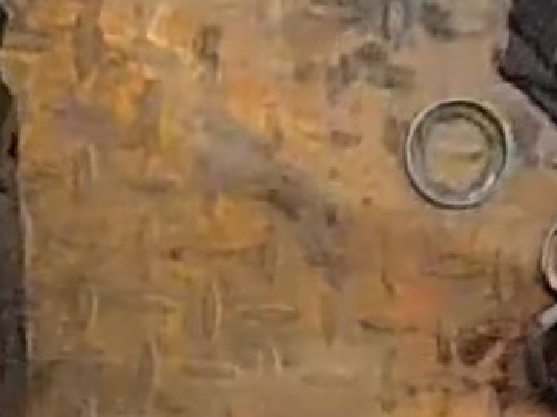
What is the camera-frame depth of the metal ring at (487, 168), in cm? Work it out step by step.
Edges: (458, 97), (458, 212)
True size parallel to the image plane: about 5.8 cm
Apparent size = 212 - 97 = 115 px
Focal length: about 1230 px
Distance = focal length * true size / apparent size = 1230 * 5.8 / 115 = 62.0 cm
